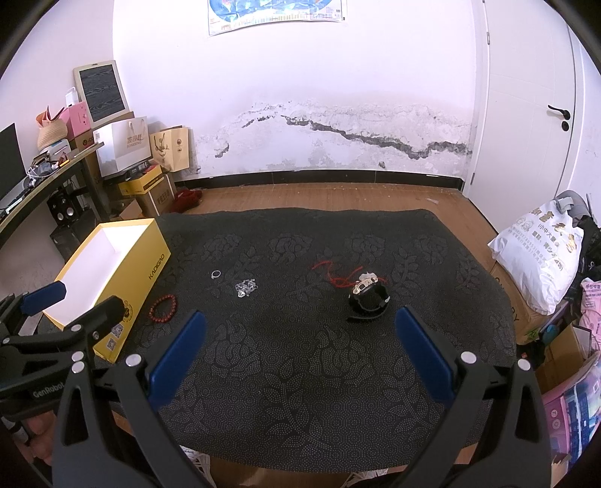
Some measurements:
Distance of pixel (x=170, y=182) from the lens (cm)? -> It's about 150.8 centimetres away.
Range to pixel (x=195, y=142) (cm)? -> Pixel (x=195, y=142) sits about 155.0 centimetres away.
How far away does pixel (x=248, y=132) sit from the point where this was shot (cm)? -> About 150.6 centimetres from the camera.
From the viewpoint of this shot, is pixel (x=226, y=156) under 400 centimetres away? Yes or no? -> yes
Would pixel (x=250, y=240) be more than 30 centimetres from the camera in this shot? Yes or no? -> yes
